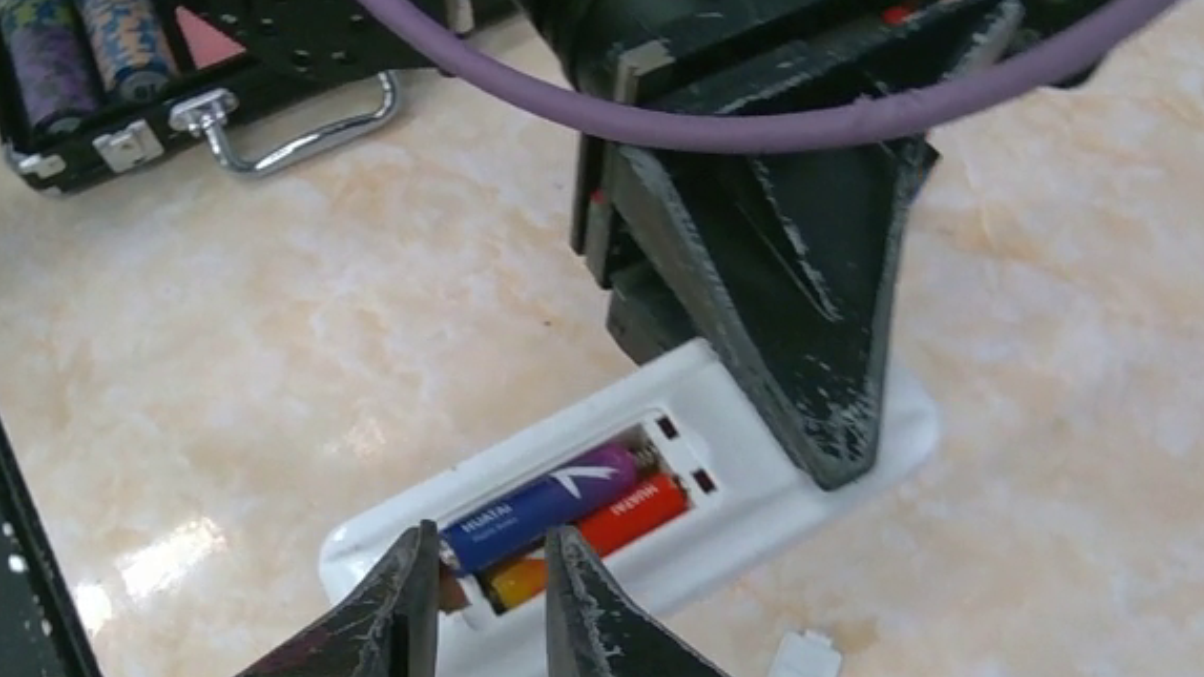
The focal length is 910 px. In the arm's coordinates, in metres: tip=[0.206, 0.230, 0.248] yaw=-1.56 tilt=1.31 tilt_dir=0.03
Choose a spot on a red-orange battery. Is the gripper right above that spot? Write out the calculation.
Red-orange battery: pixel (612, 528)
Where the gripper would land: (502, 592)
Error right in the image ≈ 0.021 m
Error up in the image ≈ 0.013 m
Image right, in the arm's axes = (cos(yaw), sin(yaw)) = (cos(-1.56), sin(-1.56)) = (0.011, -1.000)
Image up, in the arm's axes = (-sin(yaw), cos(yaw)) = (1.000, 0.011)
Move = error right × image right + error up × image up = 0.021 × (0.011, -1.000) + 0.013 × (1.000, 0.011) = (0.013, -0.021) m
Goal = tip + move = (0.206, 0.230) + (0.013, -0.021) = (0.219, 0.209) m
Length of the move = √(0.013² + (-0.021)²) = 0.025 m
Lined up (within 0.02 m)? 0.025 ≥ 0.02, so no
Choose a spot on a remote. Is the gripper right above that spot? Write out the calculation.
Remote: pixel (801, 507)
Where the gripper would land: (502, 592)
Error right in the image ≈ 0.059 m
Error up in the image ≈ 0.018 m
Image right, in the arm's axes = (cos(yaw), sin(yaw)) = (cos(-1.56), sin(-1.56)) = (0.011, -1.000)
Image up, in the arm's axes = (-sin(yaw), cos(yaw)) = (1.000, 0.011)
Move = error right × image right + error up × image up = 0.059 × (0.011, -1.000) + 0.018 × (1.000, 0.011) = (0.019, -0.059) m
Goal = tip + move = (0.206, 0.230) + (0.019, -0.059) = (0.225, 0.171) m
Length of the move = √(0.019² + (-0.059)²) = 0.062 m
Lined up (within 0.02 m)? 0.062 ≥ 0.02, so no
